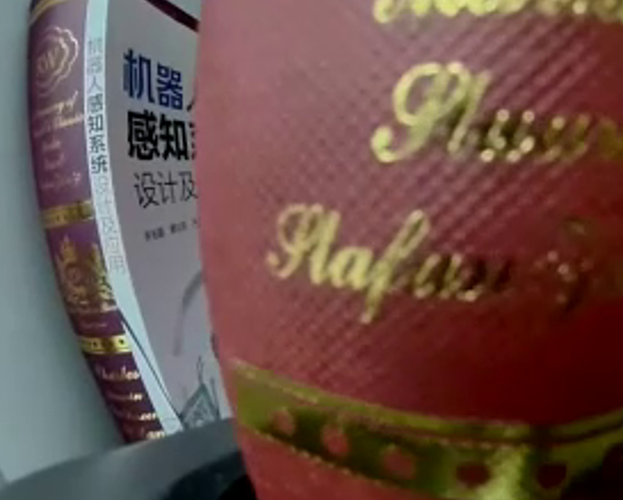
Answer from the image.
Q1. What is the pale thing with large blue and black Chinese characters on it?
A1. A book

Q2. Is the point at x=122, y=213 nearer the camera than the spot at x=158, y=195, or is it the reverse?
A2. The point at x=122, y=213 is nearer the lens.

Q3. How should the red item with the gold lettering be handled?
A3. Grip it gently and avoid scraping the gold lettering, which could rub off.

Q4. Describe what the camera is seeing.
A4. A red, textured surface with gold script lettering and a gold band fills much of the view up close. Behind it on the left are a book cover with Chinese text and a purplish-red spine with gold decoration. A dark, blurry shape runs along the bottom left, and the background at the far left is pale.

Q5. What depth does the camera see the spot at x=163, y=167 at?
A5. Somewhere near 165 mm.

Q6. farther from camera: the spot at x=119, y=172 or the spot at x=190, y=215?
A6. The spot at x=190, y=215 is deeper.

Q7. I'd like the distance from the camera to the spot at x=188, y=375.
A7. 168 mm or so.

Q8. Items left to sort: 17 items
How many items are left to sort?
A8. There are 17 items left to sort.

